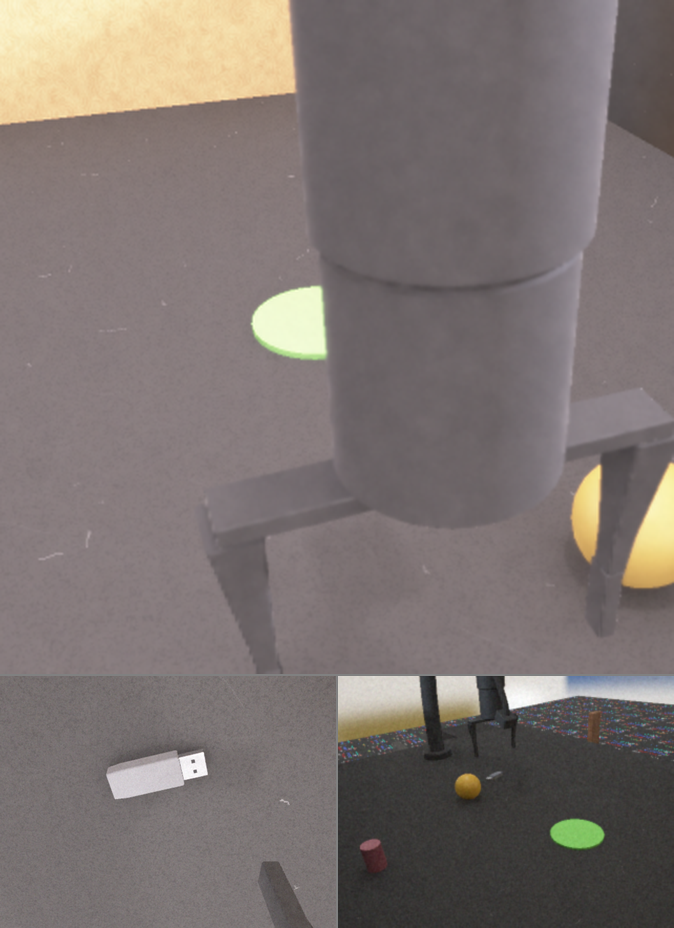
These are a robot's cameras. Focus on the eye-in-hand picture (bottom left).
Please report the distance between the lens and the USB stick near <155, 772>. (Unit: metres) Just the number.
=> 0.146
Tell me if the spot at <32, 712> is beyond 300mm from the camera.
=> nope
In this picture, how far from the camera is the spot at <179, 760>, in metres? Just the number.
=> 0.146
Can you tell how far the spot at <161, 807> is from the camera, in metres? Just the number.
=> 0.167
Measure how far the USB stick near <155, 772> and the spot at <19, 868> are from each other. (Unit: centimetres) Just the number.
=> 10.4
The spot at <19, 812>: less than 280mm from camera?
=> yep
